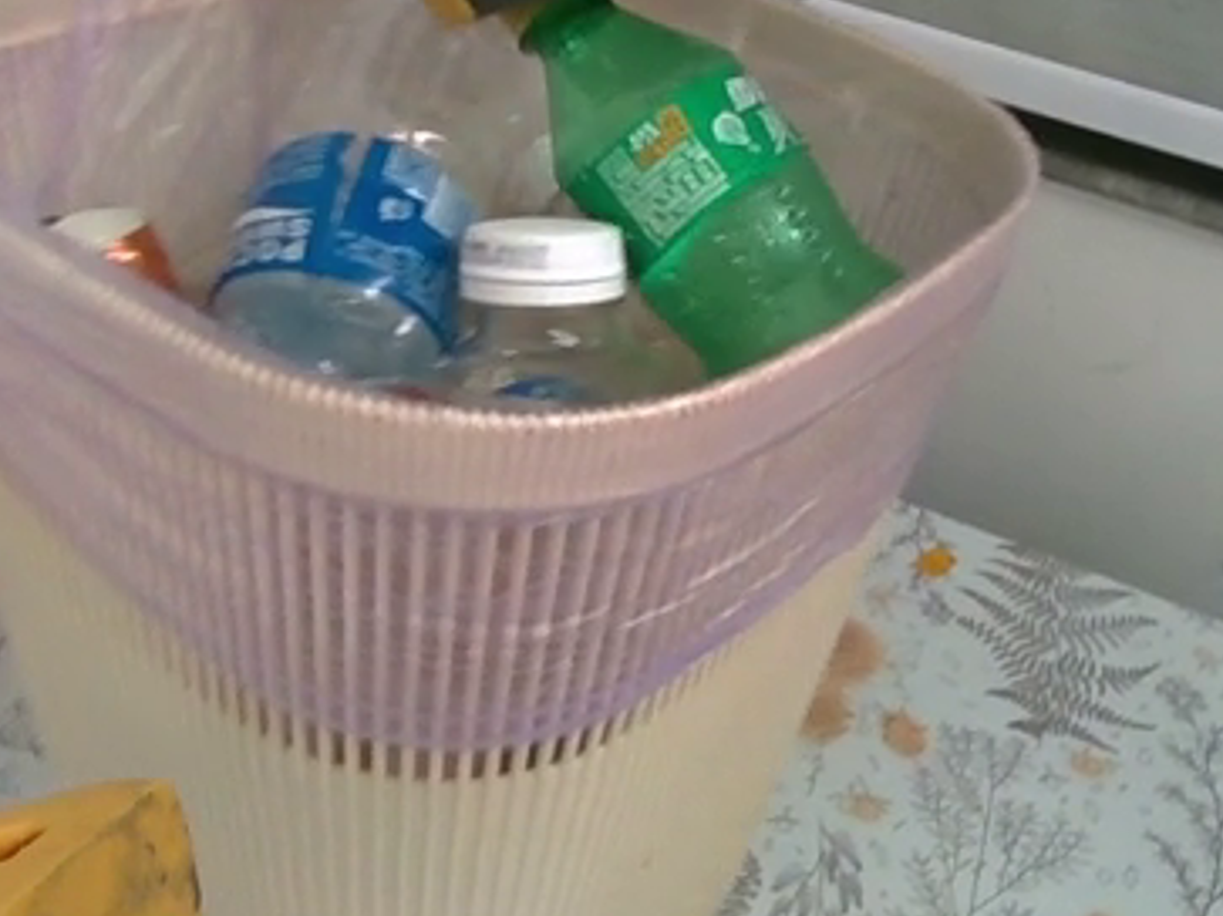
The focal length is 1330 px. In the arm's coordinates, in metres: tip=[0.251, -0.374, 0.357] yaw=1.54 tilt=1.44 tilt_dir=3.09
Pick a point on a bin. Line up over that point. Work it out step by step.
Bin: pixel (385, 820)
Going straight down, the gripper lands: below the picture
Offset right in the picture ≈ -0.050 m
Offset up in the picture ≈ 0.120 m
Picture right, in the arm's axes = (cos(yaw), sin(yaw)) = (cos(1.54), sin(1.54)) = (0.031, 1.000)
Picture up, in the arm's axes = (-sin(yaw), cos(yaw)) = (-1.000, 0.031)
Move = offset right * picture right + offset up * picture up = -0.050 * (0.031, 1.000) + 0.120 * (-1.000, 0.031) = (-0.122, -0.046) m
Target = tip + move = (0.251, -0.374) + (-0.122, -0.046) = (0.129, -0.420) m
Length of the move = sqrt((-0.122)^2 + (-0.046)^2) = 0.130 m
Lined up already (within 0.02 m)? 0.130 >= 0.02, so no
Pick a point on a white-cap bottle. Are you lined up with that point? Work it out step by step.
White-cap bottle: pixel (540, 298)
Going straight down, the gripper lands: below the picture
Offset right in the picture ≈ -0.033 m
Offset up in the picture ≈ 0.219 m
Picture right, in the arm's axes = (cos(yaw), sin(yaw)) = (cos(1.54), sin(1.54)) = (0.031, 1.000)
Picture up, in the arm's axes = (-sin(yaw), cos(yaw)) = (-1.000, 0.031)
Move = offset right * picture right + offset up * picture up = -0.033 * (0.031, 1.000) + 0.219 * (-1.000, 0.031) = (-0.220, -0.026) m
Target = tip + move = (0.251, -0.374) + (-0.220, -0.026) = (0.031, -0.400) m
Length of the move = sqrt((-0.220)^2 + (-0.026)^2) = 0.222 m
Lined up (within 0.02 m)? 0.222 >= 0.02, so no
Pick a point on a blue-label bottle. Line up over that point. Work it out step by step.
Blue-label bottle: pixel (335, 240)
Going straight down, the gripper lands: below the picture
Offset right in the picture ≈ -0.086 m
Offset up in the picture ≈ 0.232 m
Picture right, in the arm's axes = (cos(yaw), sin(yaw)) = (cos(1.54), sin(1.54)) = (0.031, 1.000)
Picture up, in the arm's axes = (-sin(yaw), cos(yaw)) = (-1.000, 0.031)
Move = offset right * picture right + offset up * picture up = -0.086 * (0.031, 1.000) + 0.232 * (-1.000, 0.031) = (-0.235, -0.079) m
Target = tip + move = (0.251, -0.374) + (-0.235, -0.079) = (0.016, -0.453) m
Length of the move = sqrt((-0.235)^2 + (-0.079)^2) = 0.248 m
Lined up already (within 0.02 m)? 0.248 >= 0.02, so no
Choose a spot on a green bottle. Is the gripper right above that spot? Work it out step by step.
Green bottle: pixel (722, 197)
Going straight down, the gripper lands: below the picture
Offset right in the picture ≈ 0.009 m
Offset up in the picture ≈ 0.252 m
Picture right, in the arm's axes = (cos(yaw), sin(yaw)) = (cos(1.54), sin(1.54)) = (0.031, 1.000)
Picture up, in the arm's axes = (-sin(yaw), cos(yaw)) = (-1.000, 0.031)
Move = offset right * picture right + offset up * picture up = 0.009 * (0.031, 1.000) + 0.252 * (-1.000, 0.031) = (-0.252, 0.017) m
Target = tip + move = (0.251, -0.374) + (-0.252, 0.017) = (-0.001, -0.357) m
Length of the move = sqrt((-0.252)^2 + 0.017^2) = 0.253 m
Lined up (within 0.02 m)? 0.253 >= 0.02, so no
